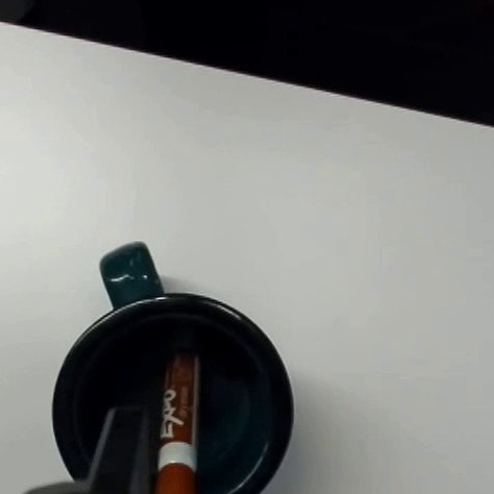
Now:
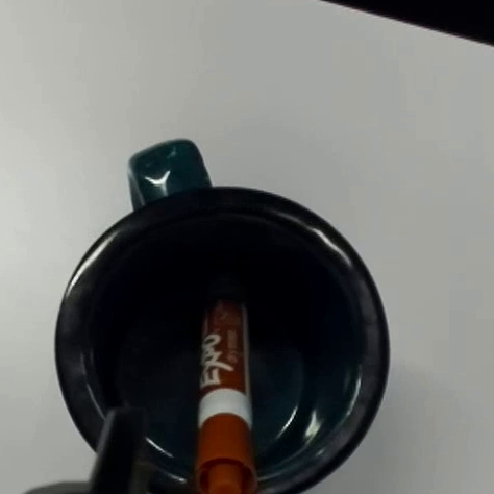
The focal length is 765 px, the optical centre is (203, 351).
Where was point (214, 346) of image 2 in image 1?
[170, 401]
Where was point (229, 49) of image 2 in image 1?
[187, 127]
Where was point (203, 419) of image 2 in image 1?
[161, 466]
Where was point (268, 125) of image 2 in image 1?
[220, 191]
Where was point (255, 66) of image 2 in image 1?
[209, 140]
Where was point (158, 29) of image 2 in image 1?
[127, 112]
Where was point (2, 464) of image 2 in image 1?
[23, 474]
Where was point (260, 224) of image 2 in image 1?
[197, 319]
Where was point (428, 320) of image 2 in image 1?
[351, 348]
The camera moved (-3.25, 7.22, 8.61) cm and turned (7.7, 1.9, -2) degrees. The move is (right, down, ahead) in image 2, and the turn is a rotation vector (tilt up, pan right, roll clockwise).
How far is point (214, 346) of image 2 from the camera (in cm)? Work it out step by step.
In image 1: (170, 401)
Lens distortion: small
Without the rotation = (170, 401) rotated by (-7.7, -1.9, 2) degrees = (140, 504)
Parallax in y = 504 - 346 = 158 px
Pixels from centre = 504 - 351 = 153 px
Depth = (focal length * move down - pixels from centre * move ahead) / parallax = (765 * 7.22 - 153 * 8.61) / 158 = (5523.3 - 1317.33) / 158 = 4205.97 / 158 = 26.6 cm
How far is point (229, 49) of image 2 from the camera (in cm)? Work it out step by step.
In image 1: (187, 127)
Lens distortion: small
Without the rotation = (187, 127) rotated by (-7.7, -1.9, 2) degrees = (168, 234)
Parallax in y = 234 - 49 = 185 px
Pixels from centre = 234 - 351 = -117 px
Depth = (focal length * move down - pixels from centre * move ahead) / parallax = (765 * 7.22 - (-117) * 8.61) / 185 = (5523.3 - (-1007.37)) / 185 = 6530.67 / 185 = 35.3 cm
